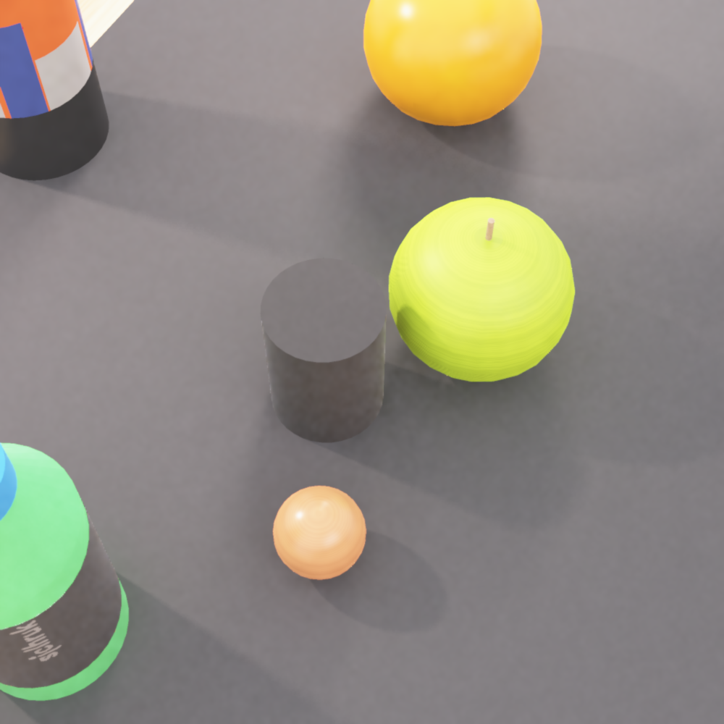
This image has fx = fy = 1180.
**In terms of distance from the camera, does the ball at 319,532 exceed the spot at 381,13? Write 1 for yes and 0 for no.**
0

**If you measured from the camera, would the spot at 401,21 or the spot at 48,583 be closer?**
the spot at 48,583

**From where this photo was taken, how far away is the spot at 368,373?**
16.8 inches

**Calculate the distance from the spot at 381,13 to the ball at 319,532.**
9.1 inches

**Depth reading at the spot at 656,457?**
17.9 inches

